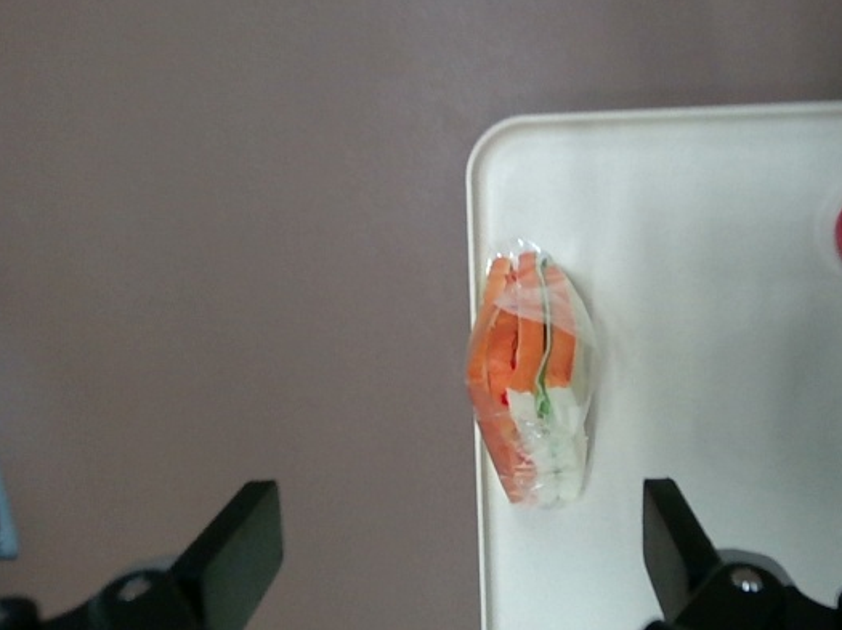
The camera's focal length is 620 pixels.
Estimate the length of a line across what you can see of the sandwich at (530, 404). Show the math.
Real span ≈ 14.9 cm
Edges: (530, 247), (530, 505)
Span in the image = 505 − 247 = 258 px
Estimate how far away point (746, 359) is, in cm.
34.8
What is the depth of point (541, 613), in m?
0.381
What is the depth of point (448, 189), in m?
0.361
